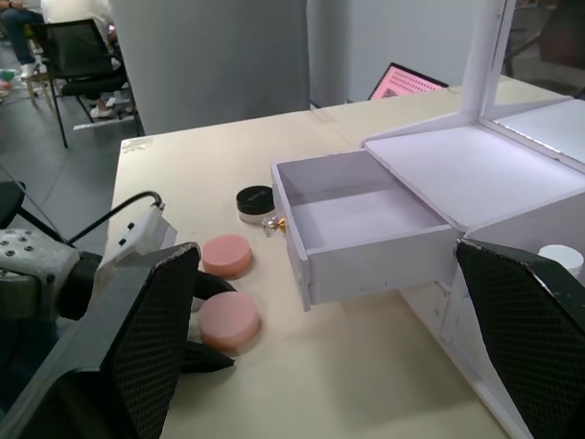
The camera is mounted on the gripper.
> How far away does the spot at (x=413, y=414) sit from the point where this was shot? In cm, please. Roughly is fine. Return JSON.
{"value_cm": 25}
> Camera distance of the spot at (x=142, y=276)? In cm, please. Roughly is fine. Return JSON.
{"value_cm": 7}
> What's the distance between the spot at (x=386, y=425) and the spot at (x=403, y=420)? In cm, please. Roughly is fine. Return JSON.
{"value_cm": 1}
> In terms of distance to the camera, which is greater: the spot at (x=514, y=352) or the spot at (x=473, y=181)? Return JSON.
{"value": "spot at (x=473, y=181)"}
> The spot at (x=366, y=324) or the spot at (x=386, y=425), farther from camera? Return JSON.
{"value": "spot at (x=366, y=324)"}
